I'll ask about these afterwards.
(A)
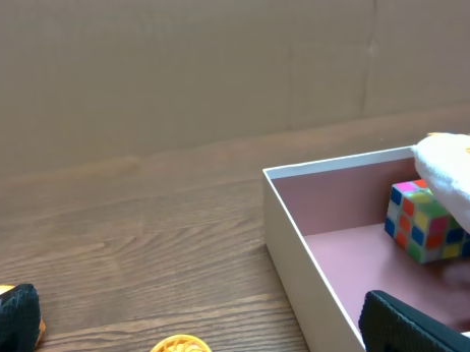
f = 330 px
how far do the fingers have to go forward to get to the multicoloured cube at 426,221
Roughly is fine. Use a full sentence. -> Moving straight along its axis, the tool tip reaches the level of the multicoloured cube at 426,221 after 174 mm.
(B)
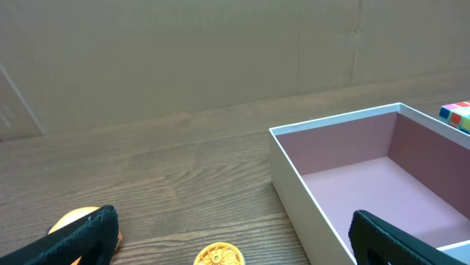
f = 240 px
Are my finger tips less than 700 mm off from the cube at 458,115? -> yes
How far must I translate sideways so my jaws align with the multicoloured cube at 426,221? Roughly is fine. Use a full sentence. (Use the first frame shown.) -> The off-center distance of the multicoloured cube at 426,221 from the gripper centerline is 197 mm right.
